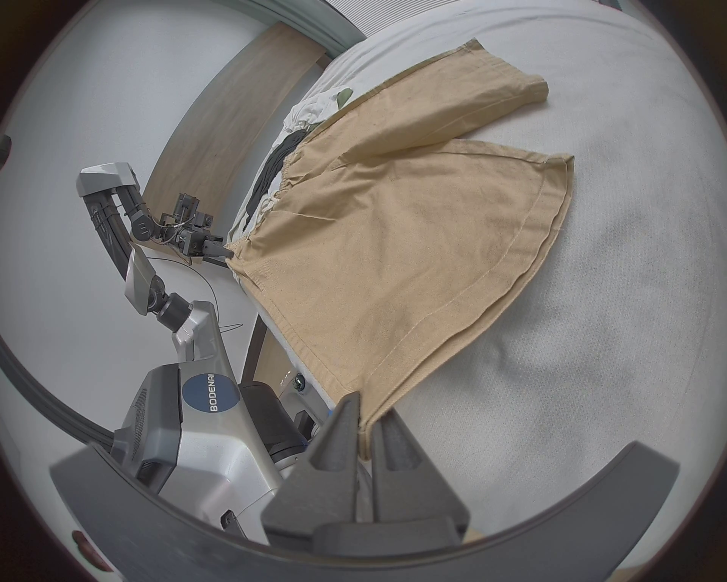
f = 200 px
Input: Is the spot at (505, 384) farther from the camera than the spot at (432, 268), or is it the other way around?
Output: spot at (432, 268)
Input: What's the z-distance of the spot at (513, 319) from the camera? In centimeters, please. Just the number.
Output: 11.2
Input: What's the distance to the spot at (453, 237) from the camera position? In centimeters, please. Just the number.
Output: 15.1
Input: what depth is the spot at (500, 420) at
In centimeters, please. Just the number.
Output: 10.1
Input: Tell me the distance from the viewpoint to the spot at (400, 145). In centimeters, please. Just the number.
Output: 19.6
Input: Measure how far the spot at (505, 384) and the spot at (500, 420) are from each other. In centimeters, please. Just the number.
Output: 2.6
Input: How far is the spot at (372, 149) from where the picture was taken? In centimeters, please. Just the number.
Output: 20.9
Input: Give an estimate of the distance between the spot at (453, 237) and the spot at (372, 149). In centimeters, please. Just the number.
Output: 15.5
